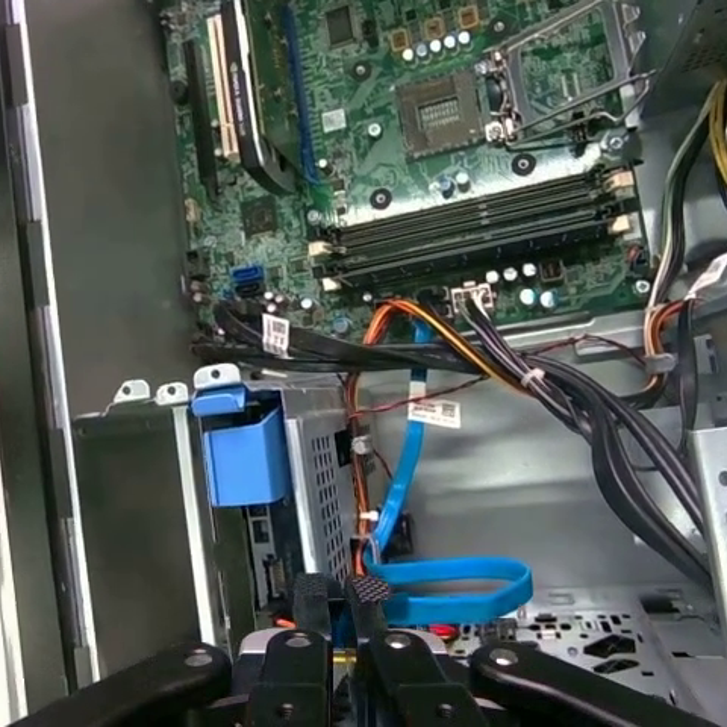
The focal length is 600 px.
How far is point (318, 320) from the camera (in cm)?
34.1
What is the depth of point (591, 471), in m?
0.312
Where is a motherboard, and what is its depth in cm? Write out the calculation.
Position in the image: (426, 150)
Edges: (182, 175), (634, 143)
Size in the image = √((634 − 182)² + (175 − 143)²) = 453 px
Actual size ≈ 25.2 cm
Depth = focal length × actual size ÷ size in the image = 600 × 25.2 ÷ 453 = 33.4 cm
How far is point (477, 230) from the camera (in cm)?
31.3
